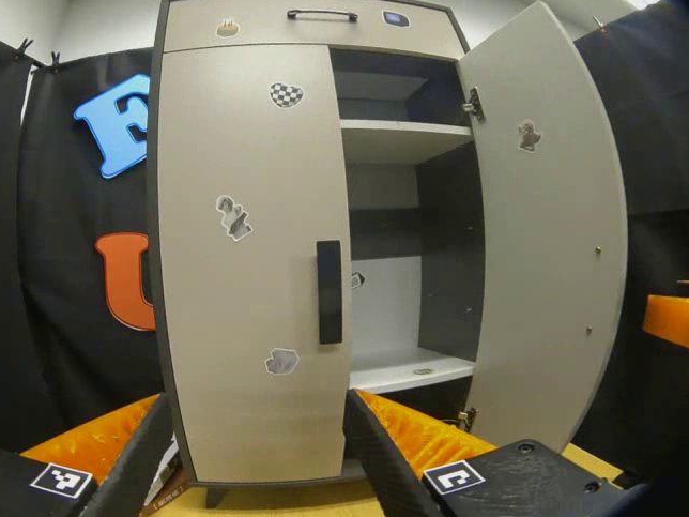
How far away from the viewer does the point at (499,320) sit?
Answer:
486 millimetres
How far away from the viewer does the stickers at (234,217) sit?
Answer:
414 millimetres
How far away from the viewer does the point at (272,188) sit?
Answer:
424 millimetres
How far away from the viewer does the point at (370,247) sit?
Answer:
768 millimetres
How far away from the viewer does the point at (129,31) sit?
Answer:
889 millimetres
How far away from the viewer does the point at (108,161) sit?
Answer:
740 millimetres
